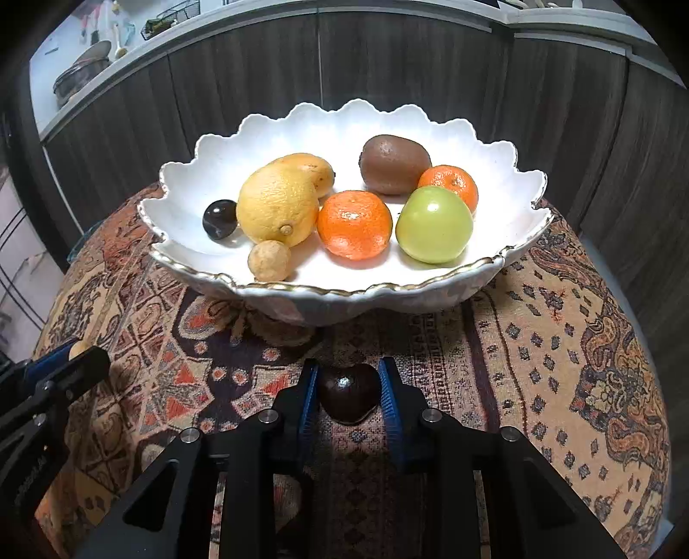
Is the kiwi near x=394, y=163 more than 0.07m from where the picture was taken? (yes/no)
yes

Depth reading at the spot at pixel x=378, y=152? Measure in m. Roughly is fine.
0.18

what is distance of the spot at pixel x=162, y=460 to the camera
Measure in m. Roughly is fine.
0.05

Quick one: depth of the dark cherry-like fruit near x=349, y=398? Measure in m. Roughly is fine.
0.10

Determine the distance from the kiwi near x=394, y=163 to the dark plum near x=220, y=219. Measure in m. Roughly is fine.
0.13

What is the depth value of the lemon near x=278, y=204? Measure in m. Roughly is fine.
0.14

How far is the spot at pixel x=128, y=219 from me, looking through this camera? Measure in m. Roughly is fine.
0.23

